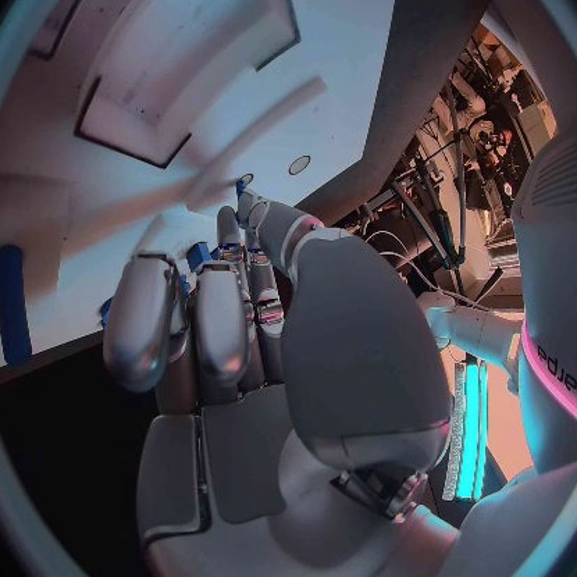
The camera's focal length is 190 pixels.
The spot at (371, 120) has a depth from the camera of 15 cm.
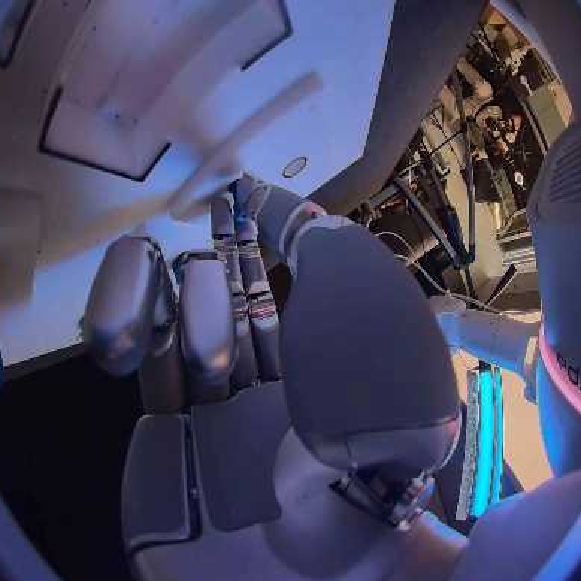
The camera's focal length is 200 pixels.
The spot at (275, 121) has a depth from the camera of 9 cm.
